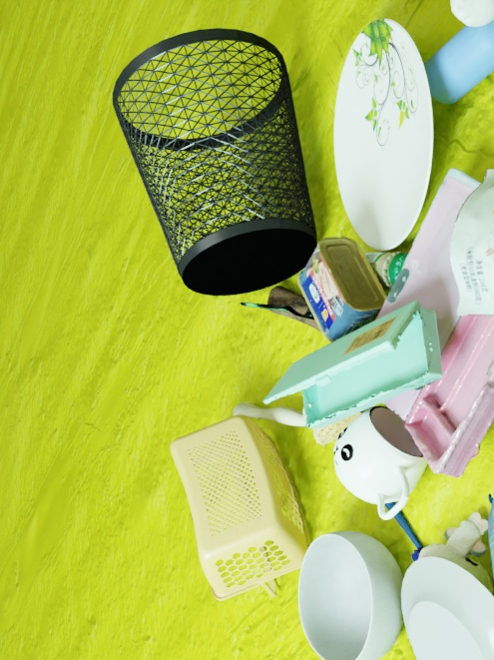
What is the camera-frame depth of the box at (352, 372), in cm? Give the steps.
Edge pixels: (263, 402), (436, 316)
Physical size across the line of sight ≈ 17.9 cm
Size in pixels = √((436 − 263)² + (402 − 316)²) = 193 px
Focal length ≈ 920 px
Depth = focal length × physical size ÷ size in pixels = 920 × 17.9 ÷ 193 = 85.3 cm
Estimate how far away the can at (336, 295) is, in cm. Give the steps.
Edge pixels: (321, 240), (365, 324)
Physical size across the line of sight ≈ 9.7 cm
Size in pixels = √((365 − 321)² + (324 − 240)²) = 95 px
Depth = focal length × physical size ÷ size in pixels = 920 × 9.7 ÷ 95 = 93.9 cm
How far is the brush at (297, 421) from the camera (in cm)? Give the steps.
Edge pixels: (232, 412), (350, 423)
Physical size across the line of sight ≈ 14.0 cm
Size in pixels = √((350 − 232)² + (423 − 412)²) = 119 px
Depth = focal length × physical size ÷ size in pixels = 920 × 14.0 ÷ 119 = 108.2 cm
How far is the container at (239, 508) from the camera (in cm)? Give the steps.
Edge pixels: (225, 419), (272, 595)
Physical size across the line of sight ≈ 21.5 cm
Size in pixels = √((272 − 225)² + (595 − 419)²) = 182 px
Depth = focal length × physical size ÷ size in pixels = 920 × 21.5 ÷ 182 = 108.7 cm
